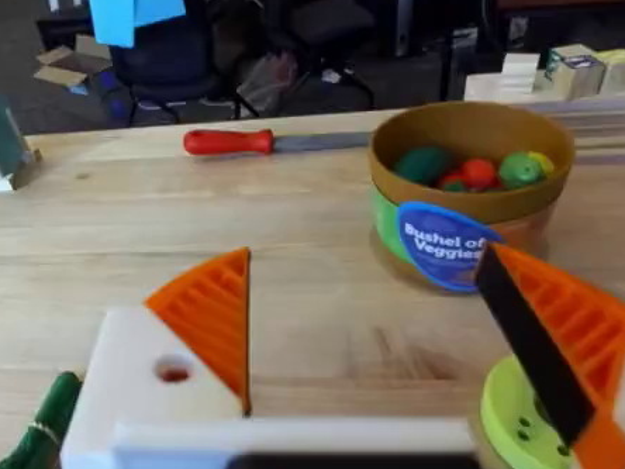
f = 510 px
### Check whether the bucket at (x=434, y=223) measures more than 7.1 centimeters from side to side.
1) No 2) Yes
2

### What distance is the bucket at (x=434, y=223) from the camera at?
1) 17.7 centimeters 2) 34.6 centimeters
2

